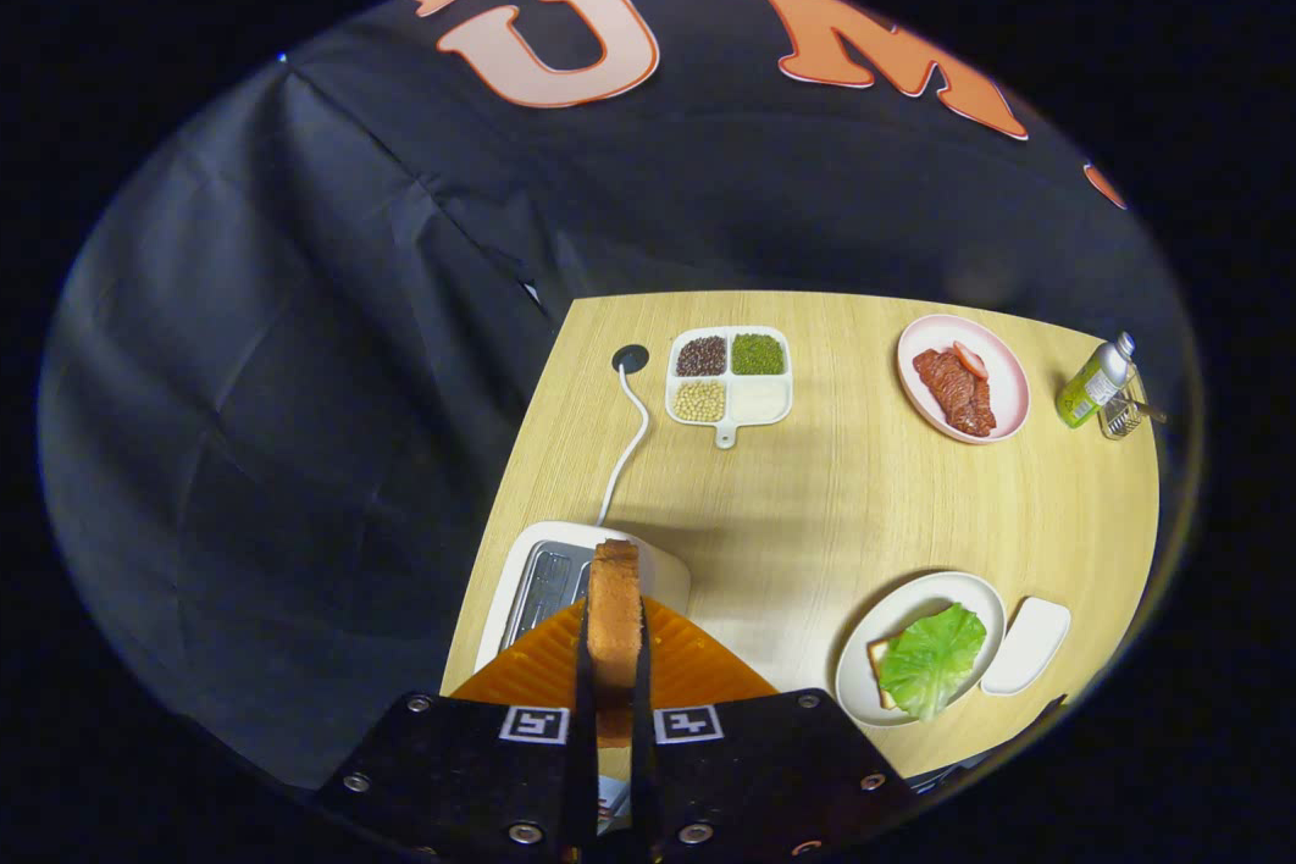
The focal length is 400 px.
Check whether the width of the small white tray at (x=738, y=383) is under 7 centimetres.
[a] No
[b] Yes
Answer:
[a] No
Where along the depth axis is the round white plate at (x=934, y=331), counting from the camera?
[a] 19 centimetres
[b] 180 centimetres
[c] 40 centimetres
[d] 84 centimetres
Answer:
[c] 40 centimetres
